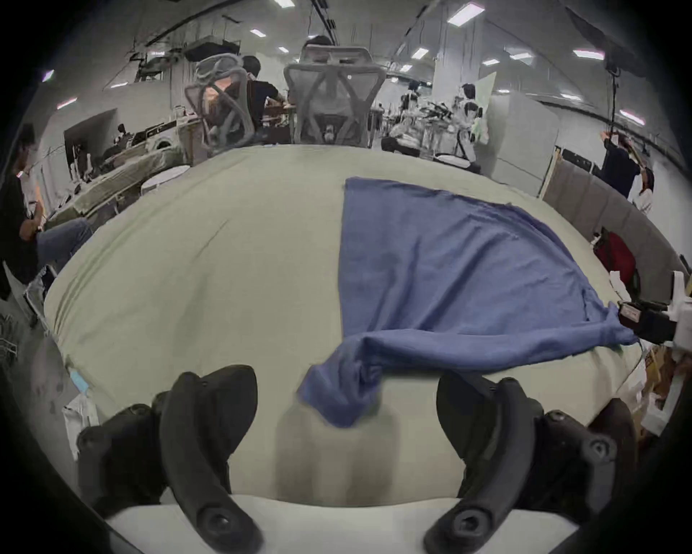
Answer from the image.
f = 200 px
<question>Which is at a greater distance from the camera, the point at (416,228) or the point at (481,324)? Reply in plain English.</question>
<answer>Of the point at (416,228) and the point at (481,324), the one sitting further away is the point at (416,228).</answer>
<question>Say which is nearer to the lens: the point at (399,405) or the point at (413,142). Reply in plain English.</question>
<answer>When the point at (399,405) and the point at (413,142) are compared by distance to the camera, the closer is the point at (399,405).</answer>
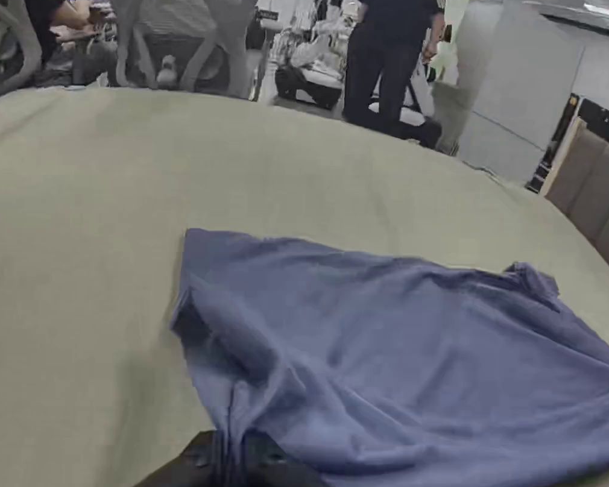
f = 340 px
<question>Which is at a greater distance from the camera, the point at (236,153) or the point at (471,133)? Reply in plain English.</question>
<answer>Of the point at (236,153) and the point at (471,133), the one sitting further away is the point at (471,133).</answer>
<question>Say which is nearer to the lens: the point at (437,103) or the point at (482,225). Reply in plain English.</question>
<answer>When the point at (437,103) and the point at (482,225) are compared by distance to the camera, the closer is the point at (482,225).</answer>
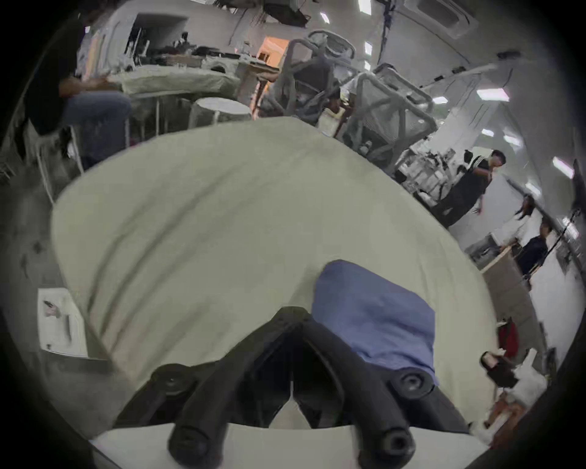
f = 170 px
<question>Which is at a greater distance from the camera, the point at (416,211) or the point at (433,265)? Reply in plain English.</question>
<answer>Of the point at (416,211) and the point at (433,265), the one sitting further away is the point at (416,211).</answer>
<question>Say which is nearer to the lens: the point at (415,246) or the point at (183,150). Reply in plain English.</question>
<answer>When the point at (415,246) and the point at (183,150) are compared by distance to the camera, the closer is the point at (183,150).</answer>
